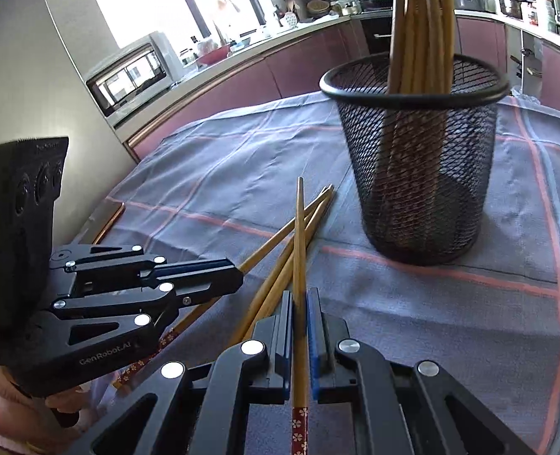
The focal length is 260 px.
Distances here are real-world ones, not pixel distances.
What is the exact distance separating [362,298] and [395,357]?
0.04 m

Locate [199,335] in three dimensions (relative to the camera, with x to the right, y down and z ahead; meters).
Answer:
(-0.053, 0.068, 0.148)

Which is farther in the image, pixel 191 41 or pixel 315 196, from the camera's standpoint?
pixel 191 41

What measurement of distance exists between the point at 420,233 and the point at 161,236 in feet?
0.75

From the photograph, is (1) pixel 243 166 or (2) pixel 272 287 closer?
(2) pixel 272 287

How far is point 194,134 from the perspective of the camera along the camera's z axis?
16.15 inches

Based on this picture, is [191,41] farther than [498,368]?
Yes

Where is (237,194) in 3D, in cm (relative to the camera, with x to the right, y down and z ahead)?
(-4.1, -3.1, 23.8)

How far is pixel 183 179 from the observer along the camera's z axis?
12.31 inches

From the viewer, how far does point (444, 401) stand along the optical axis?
4.6cm

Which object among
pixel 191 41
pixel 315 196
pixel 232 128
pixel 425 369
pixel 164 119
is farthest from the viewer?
pixel 191 41

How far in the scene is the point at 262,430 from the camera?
0.10 metres

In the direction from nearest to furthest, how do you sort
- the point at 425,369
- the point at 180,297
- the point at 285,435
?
the point at 425,369 < the point at 285,435 < the point at 180,297

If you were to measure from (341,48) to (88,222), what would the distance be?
2009mm

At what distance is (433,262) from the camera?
0.397 ft

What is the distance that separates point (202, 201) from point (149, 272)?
5.03 inches

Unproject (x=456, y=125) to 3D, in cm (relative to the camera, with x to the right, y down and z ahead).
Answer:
(6.0, -3.6, 6.8)

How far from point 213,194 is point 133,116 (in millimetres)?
550

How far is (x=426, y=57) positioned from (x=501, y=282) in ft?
0.41

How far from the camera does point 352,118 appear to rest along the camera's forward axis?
9.4 centimetres

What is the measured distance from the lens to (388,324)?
0.365 ft

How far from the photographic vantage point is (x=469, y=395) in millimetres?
45

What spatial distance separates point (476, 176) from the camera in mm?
83
